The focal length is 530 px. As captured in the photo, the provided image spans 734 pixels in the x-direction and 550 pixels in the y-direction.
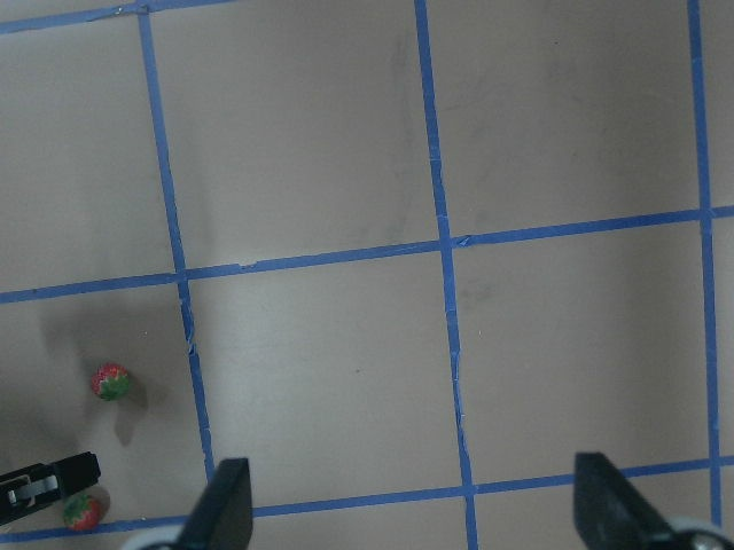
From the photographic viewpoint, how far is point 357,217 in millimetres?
480

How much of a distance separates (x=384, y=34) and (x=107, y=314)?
0.355m

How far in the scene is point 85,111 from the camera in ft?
1.546

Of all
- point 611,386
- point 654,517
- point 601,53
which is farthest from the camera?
point 611,386

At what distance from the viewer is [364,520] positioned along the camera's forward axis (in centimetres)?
51.3

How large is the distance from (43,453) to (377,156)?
42.5 centimetres

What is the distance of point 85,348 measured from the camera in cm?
49.6

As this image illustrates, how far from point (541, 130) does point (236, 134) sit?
0.885ft

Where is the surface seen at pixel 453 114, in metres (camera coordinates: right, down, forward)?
(0.075, -0.144, 0.468)

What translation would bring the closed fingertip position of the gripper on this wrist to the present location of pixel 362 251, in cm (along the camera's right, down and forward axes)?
(-1.7, -8.1, 32.3)

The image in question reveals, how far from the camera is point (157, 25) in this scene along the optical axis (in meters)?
0.462

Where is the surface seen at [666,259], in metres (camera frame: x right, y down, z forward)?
(0.270, -0.016, 0.481)

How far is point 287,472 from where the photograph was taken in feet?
1.665

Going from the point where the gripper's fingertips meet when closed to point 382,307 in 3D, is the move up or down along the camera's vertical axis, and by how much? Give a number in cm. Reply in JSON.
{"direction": "up", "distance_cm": 3.0}

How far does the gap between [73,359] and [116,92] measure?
0.248m

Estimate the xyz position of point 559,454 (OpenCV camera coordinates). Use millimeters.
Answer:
(180, 168, 503)

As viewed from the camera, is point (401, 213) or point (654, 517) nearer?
point (654, 517)

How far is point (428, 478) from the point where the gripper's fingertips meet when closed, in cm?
37.4

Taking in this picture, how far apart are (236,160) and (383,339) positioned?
0.209m

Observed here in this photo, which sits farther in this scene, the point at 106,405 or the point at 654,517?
the point at 106,405

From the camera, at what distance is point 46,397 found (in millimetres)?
502

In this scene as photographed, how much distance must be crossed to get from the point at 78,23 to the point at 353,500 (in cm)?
50.0

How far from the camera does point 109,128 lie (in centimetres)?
47.3

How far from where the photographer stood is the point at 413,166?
0.474m

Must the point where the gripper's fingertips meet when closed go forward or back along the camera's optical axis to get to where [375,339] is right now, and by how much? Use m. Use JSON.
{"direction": "forward", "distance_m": 0.332}

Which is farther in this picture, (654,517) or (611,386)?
(611,386)

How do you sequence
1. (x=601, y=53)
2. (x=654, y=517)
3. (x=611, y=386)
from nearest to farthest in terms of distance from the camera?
(x=654, y=517) < (x=601, y=53) < (x=611, y=386)
